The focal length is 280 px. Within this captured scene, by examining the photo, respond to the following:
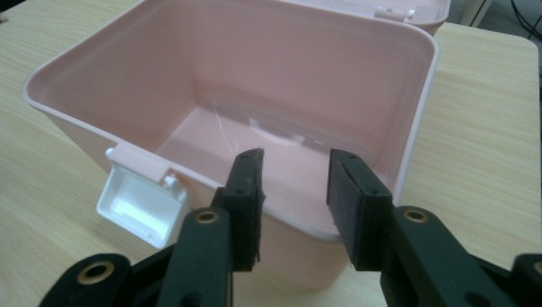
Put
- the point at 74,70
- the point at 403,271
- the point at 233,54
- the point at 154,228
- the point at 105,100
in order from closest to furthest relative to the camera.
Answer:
the point at 403,271, the point at 154,228, the point at 74,70, the point at 105,100, the point at 233,54

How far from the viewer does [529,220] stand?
22.8 centimetres

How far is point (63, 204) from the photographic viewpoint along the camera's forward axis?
0.259 m

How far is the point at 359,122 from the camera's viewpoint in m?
0.249

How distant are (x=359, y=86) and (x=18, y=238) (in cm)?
32.1

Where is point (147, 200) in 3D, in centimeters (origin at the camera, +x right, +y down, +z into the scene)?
(-6.1, 2.3, 13.8)

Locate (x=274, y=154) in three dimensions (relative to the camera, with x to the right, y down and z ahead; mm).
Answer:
(4, 1, 277)

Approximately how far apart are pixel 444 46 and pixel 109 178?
41.0 centimetres

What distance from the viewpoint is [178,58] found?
0.860ft

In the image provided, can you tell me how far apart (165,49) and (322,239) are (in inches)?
8.93

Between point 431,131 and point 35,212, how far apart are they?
1.288ft

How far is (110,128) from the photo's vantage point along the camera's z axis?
0.225 m

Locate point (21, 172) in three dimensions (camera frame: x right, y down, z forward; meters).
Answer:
(-0.256, 0.019, 0.282)

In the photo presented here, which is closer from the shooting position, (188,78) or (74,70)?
(74,70)

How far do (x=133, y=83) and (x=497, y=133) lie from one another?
34.9cm

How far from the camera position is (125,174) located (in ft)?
0.465

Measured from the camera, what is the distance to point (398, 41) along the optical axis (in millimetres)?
185

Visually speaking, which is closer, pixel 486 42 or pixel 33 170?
pixel 33 170

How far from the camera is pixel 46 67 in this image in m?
0.170

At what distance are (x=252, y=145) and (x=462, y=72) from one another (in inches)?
10.59

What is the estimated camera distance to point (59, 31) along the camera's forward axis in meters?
0.434

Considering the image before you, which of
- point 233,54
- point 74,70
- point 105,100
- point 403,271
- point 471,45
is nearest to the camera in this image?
point 403,271
